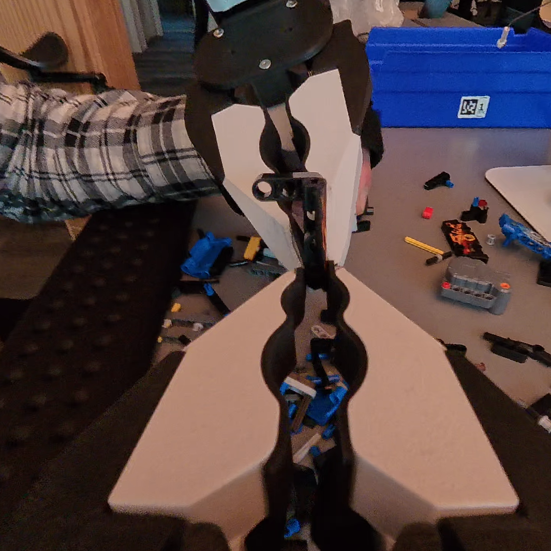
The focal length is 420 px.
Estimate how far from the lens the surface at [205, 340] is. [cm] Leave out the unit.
9.8
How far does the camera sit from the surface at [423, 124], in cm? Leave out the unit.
63.7
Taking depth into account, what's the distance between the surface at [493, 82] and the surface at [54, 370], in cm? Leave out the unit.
63.8
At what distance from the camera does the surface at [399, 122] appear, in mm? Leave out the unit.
637
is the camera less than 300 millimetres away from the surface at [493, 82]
nope
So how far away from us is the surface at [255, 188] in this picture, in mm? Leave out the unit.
138
